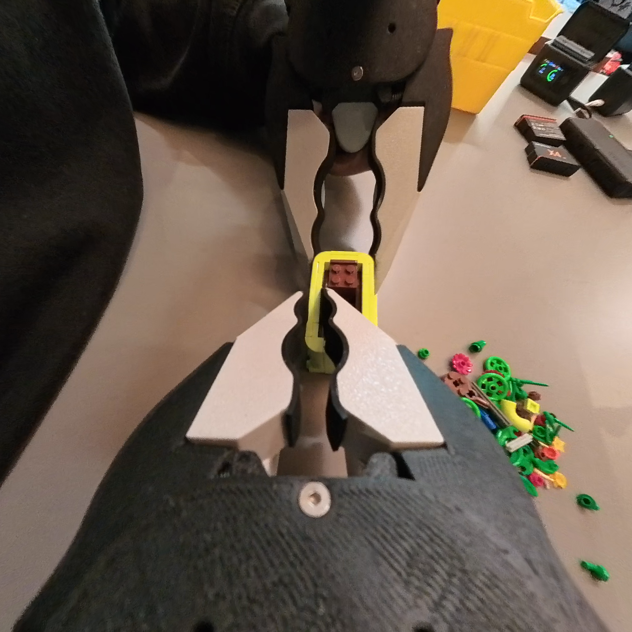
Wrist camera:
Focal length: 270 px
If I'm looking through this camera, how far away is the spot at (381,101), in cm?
The distance from the camera to the spot at (381,101) is 13.8cm.
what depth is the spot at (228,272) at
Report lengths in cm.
Looking through the camera, the spot at (228,272) is about 18.8cm away.
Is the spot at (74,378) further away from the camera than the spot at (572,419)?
no
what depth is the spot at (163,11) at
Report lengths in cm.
The z-distance from the camera to the spot at (163,11) is 20.0cm.
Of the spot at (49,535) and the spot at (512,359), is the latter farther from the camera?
yes
